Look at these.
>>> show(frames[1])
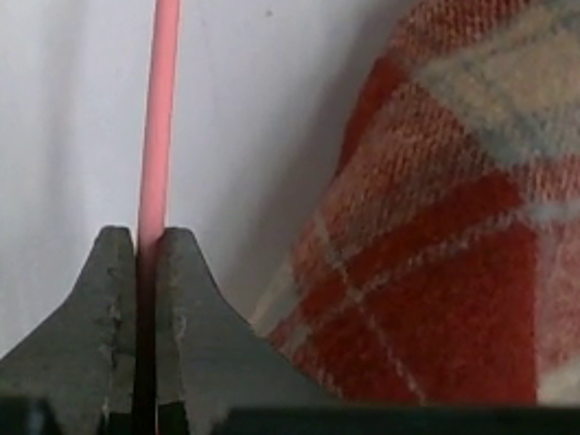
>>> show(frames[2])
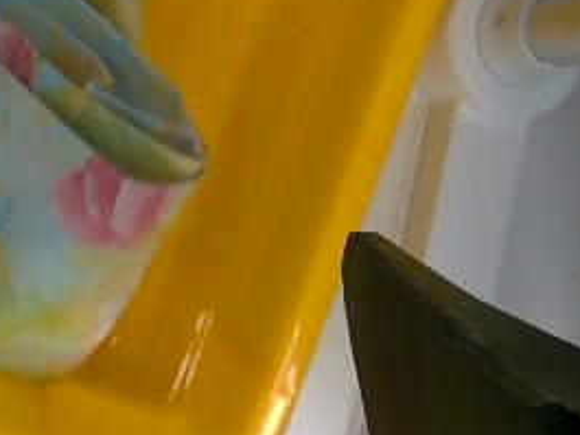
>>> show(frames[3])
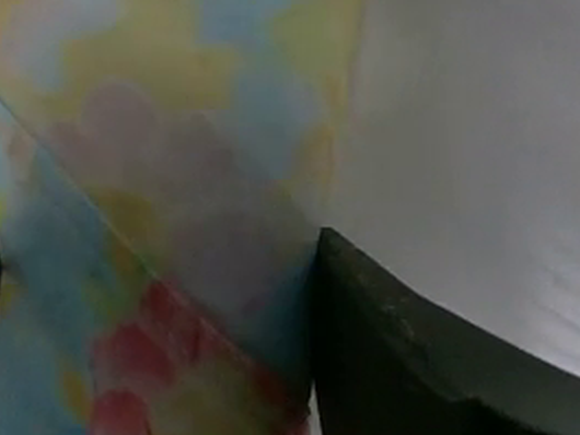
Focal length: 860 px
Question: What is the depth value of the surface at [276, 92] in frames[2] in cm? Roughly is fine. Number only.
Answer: 30

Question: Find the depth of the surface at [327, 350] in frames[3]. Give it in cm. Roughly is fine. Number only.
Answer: 13

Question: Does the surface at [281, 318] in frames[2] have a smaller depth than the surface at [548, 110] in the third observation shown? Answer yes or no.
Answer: No.

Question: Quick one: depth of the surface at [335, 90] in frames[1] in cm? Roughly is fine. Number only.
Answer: 24

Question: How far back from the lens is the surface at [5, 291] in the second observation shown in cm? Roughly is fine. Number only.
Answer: 24

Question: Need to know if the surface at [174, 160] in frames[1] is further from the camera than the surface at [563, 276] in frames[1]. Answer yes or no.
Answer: Yes.

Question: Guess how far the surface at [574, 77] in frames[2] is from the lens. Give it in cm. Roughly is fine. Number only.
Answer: 32

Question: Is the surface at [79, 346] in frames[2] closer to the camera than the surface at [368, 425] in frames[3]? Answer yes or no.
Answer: No.

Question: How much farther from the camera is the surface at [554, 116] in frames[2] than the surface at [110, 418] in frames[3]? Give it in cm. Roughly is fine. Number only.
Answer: 19

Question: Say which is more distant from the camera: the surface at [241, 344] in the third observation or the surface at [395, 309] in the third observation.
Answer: surface at [241, 344] in the third observation

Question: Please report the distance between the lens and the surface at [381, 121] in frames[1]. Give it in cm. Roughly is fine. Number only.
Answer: 21

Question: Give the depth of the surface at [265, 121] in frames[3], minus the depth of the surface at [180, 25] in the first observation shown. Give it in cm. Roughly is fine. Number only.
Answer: -8

